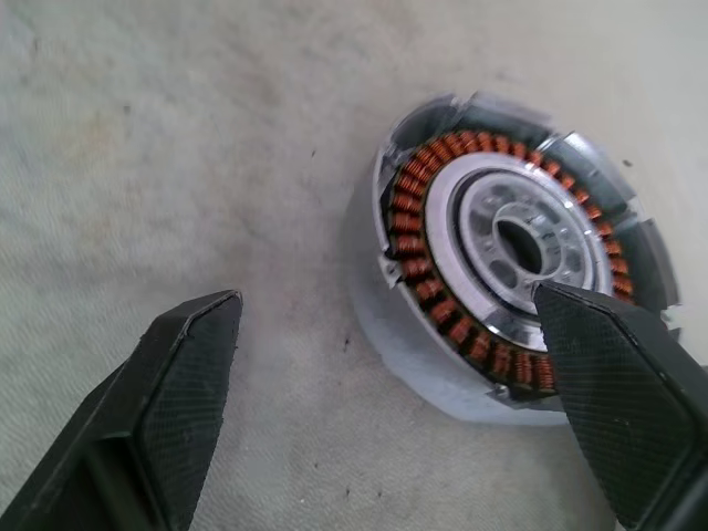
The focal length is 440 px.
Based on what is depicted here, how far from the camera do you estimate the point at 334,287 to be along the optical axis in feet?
0.411

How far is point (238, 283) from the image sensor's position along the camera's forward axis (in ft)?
0.376

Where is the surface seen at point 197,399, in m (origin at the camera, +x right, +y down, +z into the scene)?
(-0.026, 0.024, 0.076)

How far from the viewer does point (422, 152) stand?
13.8 centimetres

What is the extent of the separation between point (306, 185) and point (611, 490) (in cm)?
10.5

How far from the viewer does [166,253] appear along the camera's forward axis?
0.110 meters

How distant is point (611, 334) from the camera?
7.1 centimetres

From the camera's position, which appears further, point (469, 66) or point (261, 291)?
point (469, 66)

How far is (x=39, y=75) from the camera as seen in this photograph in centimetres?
11.7

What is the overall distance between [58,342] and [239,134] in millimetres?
76

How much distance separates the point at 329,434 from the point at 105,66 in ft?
0.397

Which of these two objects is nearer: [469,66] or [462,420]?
[462,420]

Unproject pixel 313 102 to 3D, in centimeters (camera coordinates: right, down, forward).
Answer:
(-1.2, -5.7, 15.1)

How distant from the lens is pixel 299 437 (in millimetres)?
105

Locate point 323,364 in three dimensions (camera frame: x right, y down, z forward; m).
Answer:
(-0.007, 0.026, 0.115)

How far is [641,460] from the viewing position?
65 millimetres

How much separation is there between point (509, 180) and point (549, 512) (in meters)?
0.099

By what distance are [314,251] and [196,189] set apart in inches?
1.46

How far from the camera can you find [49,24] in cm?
12.4

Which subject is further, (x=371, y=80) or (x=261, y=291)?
(x=371, y=80)
